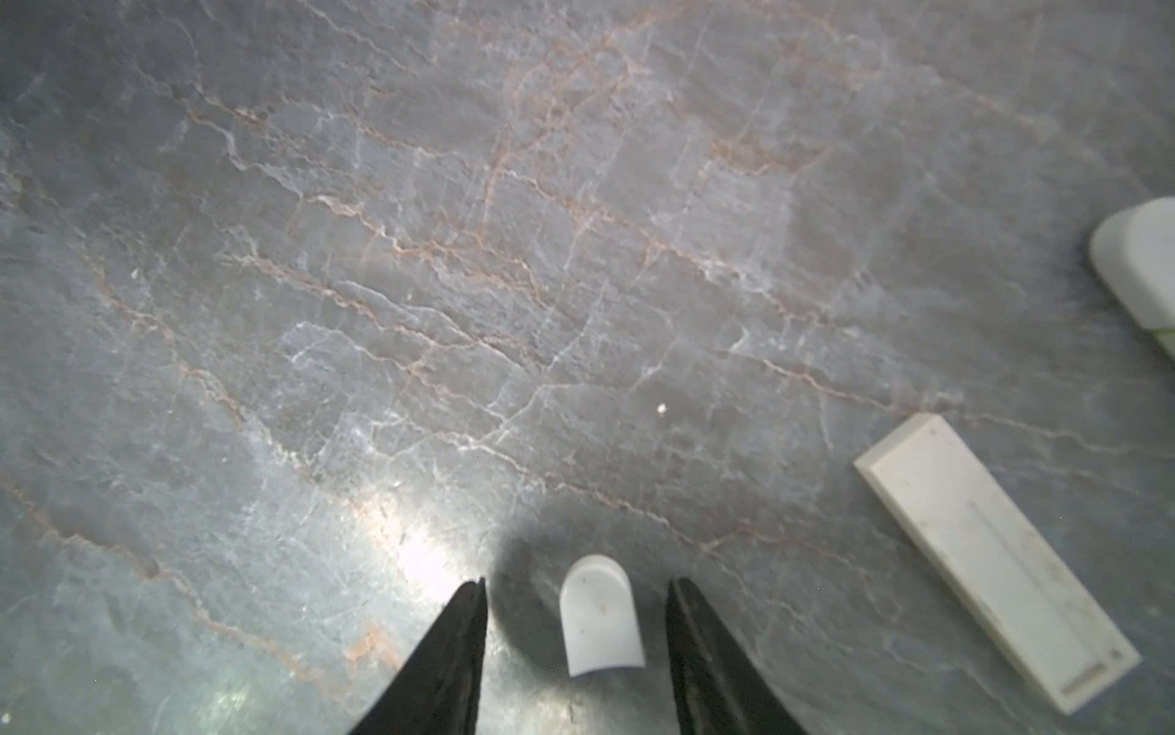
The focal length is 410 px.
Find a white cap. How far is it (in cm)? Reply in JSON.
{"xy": [600, 617], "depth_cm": 9.3}
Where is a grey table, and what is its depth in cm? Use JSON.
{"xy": [445, 255], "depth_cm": 10.8}
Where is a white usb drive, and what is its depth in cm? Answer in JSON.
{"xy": [992, 559], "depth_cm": 8.3}
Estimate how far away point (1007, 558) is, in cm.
8.3
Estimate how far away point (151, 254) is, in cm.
11.9
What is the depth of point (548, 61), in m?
0.11
